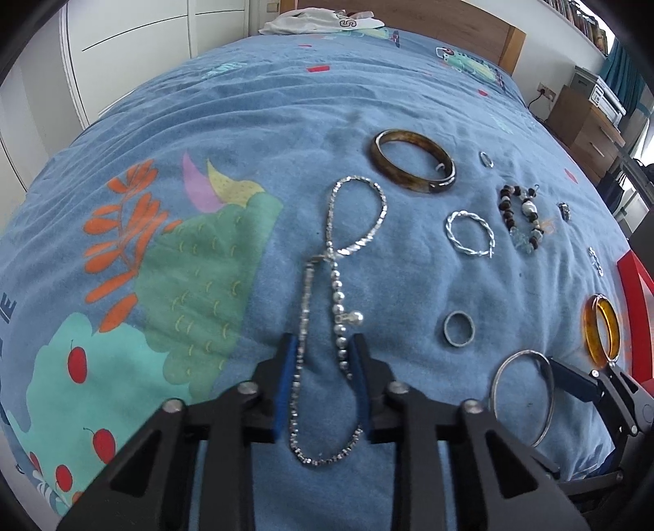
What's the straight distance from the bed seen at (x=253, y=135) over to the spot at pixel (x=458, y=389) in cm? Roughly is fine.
About 23 centimeters.

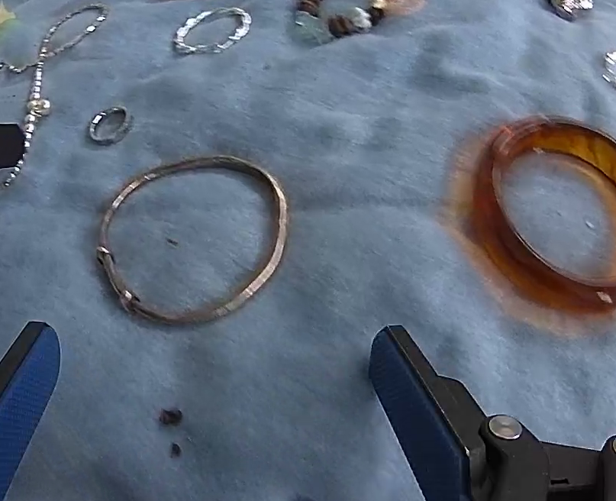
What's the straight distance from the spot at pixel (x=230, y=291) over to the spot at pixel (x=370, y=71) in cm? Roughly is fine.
About 11 centimeters.

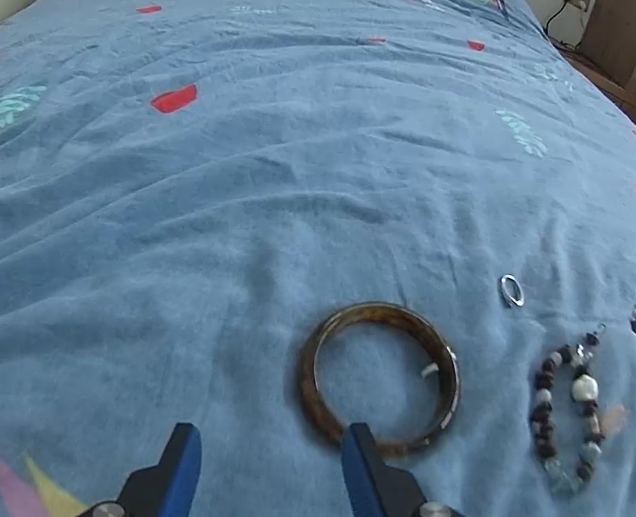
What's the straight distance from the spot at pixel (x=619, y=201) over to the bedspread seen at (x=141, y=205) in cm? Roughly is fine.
About 45 centimeters.

